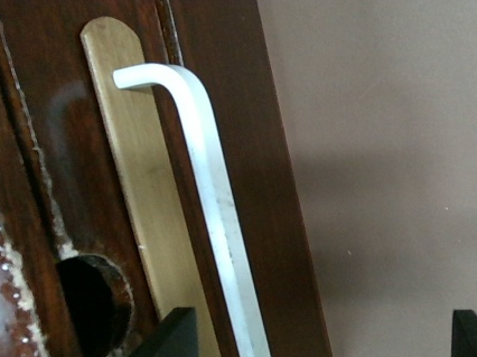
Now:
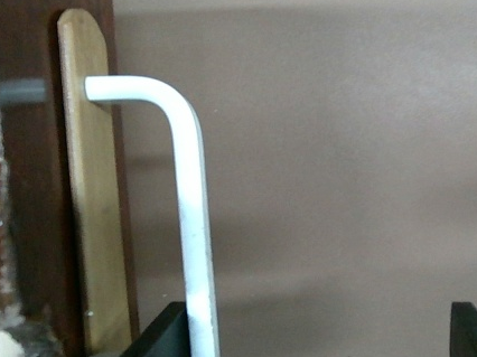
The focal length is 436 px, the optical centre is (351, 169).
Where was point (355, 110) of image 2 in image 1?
out of view
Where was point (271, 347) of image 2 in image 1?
out of view
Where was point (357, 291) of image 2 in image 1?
out of view
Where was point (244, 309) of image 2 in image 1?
out of view
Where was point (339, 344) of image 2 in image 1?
out of view
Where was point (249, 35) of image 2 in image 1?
out of view
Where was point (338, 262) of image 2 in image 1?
out of view
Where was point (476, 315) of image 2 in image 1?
on the gripper
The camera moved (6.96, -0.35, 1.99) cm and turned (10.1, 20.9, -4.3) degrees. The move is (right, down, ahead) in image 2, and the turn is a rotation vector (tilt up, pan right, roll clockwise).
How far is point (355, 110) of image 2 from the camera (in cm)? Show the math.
Same point in image 1: out of view, so can't triangulate
Depth ≈ 29.0 cm
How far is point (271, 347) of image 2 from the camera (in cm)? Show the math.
Same point in image 1: out of view, so can't triangulate
Depth ≈ 28.6 cm
